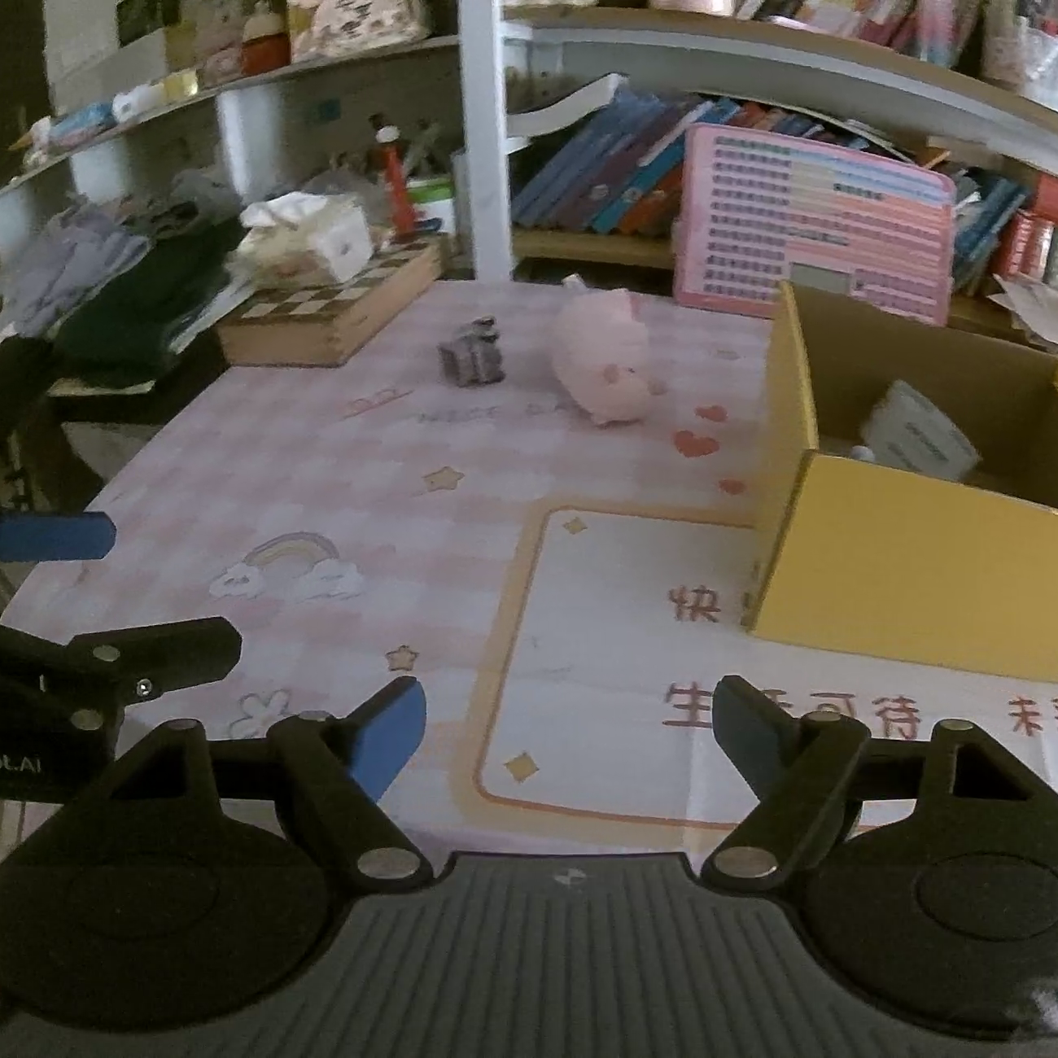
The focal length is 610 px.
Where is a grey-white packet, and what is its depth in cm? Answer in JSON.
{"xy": [920, 432], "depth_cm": 33.0}
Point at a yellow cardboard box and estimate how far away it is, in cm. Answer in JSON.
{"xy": [961, 570], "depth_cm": 23.0}
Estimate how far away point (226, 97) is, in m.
0.571
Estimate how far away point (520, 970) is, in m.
0.040
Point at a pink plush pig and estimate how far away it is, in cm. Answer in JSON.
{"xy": [603, 367], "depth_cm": 40.3}
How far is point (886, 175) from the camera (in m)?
0.504
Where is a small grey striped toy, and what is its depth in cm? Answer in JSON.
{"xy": [473, 355], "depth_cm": 45.6}
